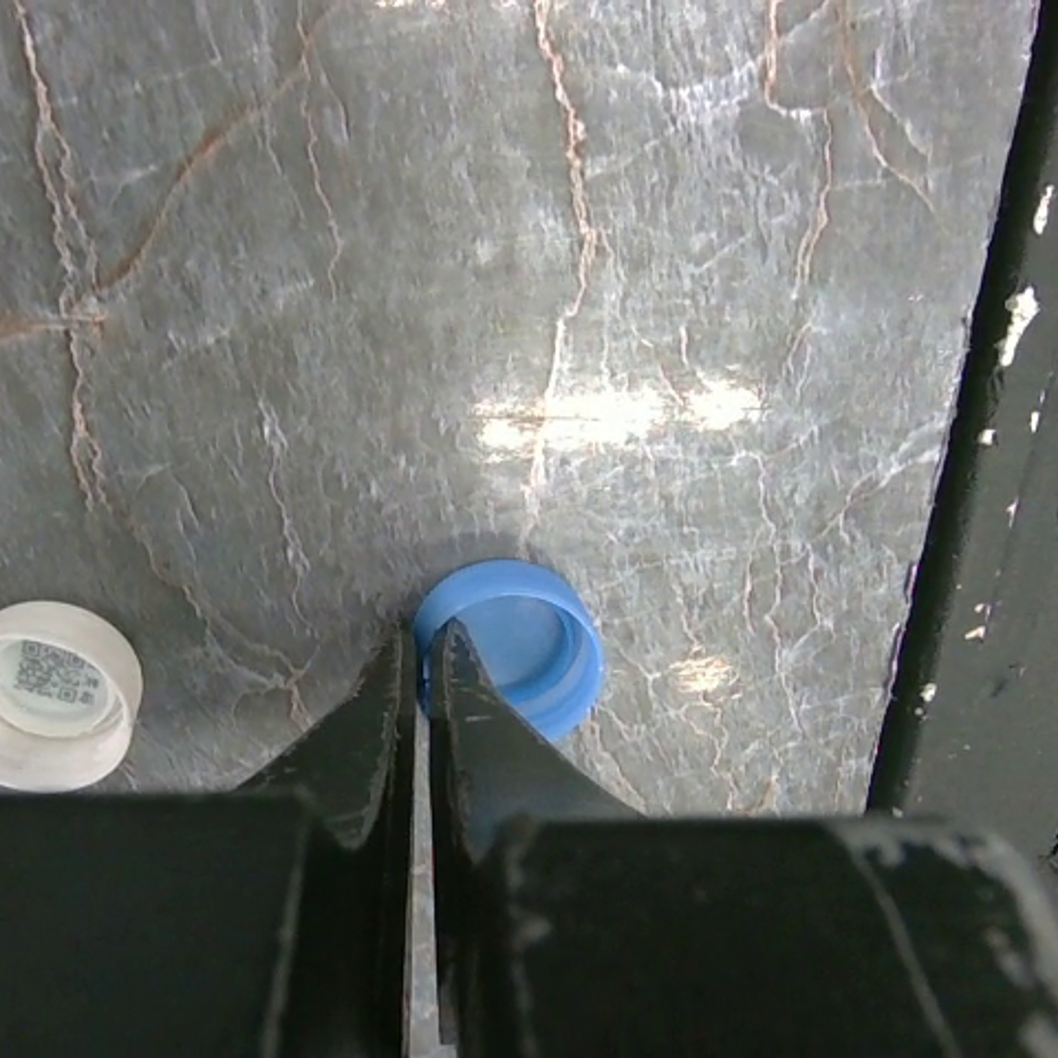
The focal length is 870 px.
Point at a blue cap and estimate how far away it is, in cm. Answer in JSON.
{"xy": [514, 649], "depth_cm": 15.2}
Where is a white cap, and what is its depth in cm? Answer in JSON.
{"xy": [38, 695], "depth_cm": 14.7}
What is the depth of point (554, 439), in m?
0.138
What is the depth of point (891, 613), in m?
0.161
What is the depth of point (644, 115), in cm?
11.9
